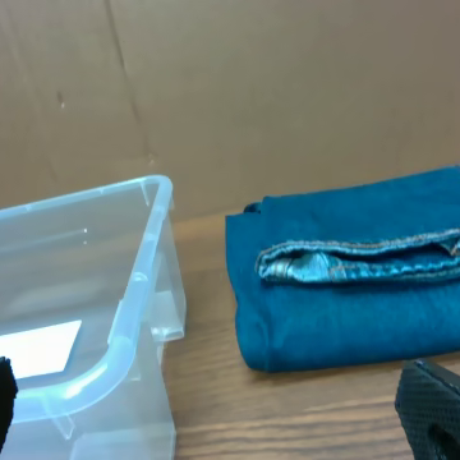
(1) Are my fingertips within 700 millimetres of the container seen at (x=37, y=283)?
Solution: Yep
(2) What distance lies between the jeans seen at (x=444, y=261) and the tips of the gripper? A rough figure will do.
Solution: 298 millimetres
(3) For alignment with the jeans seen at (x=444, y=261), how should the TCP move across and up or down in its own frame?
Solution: Right 186 millimetres and down 88 millimetres
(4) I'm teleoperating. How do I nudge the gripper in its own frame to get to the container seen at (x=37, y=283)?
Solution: Left 190 millimetres, down 176 millimetres and forward 321 millimetres
